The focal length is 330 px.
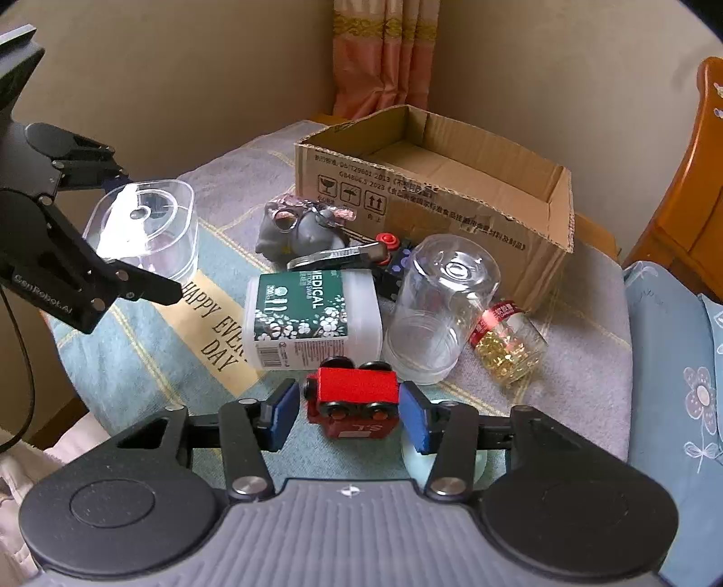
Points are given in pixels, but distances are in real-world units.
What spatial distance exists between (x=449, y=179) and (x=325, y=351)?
12.16 inches

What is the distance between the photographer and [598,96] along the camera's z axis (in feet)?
1.84

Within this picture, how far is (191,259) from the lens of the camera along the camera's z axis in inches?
7.61

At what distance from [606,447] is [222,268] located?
0.35 metres

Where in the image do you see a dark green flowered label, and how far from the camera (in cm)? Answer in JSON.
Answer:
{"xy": [312, 316], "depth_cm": 19.7}

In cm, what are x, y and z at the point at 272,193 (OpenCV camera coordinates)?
(-8.6, -13.1, 35.8)

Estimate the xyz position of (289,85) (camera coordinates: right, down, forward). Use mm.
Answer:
(-139, -525, 654)

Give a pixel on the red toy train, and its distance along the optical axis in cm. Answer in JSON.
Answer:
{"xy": [352, 402], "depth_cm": 14.6}

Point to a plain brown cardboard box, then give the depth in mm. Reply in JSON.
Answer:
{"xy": [456, 198], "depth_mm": 233}

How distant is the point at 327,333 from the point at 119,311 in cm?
18.2

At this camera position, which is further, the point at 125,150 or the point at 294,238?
the point at 125,150

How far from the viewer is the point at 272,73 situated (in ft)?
1.95

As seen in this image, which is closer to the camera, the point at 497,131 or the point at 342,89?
the point at 342,89

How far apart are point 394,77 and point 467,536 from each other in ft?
2.69

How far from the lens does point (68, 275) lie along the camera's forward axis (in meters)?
0.11

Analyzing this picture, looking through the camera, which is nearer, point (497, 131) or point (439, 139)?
point (439, 139)

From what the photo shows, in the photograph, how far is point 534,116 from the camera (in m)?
0.72

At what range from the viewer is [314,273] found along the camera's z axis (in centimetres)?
22.0

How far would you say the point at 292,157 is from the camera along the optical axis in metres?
0.41

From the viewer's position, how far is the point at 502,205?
1.215 ft
